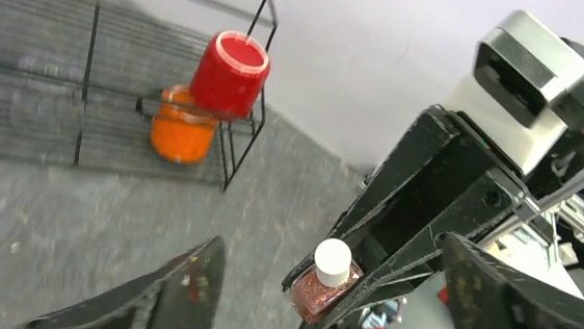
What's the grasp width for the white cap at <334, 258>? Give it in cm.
1.6 centimetres
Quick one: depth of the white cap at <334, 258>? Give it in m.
0.181 metres
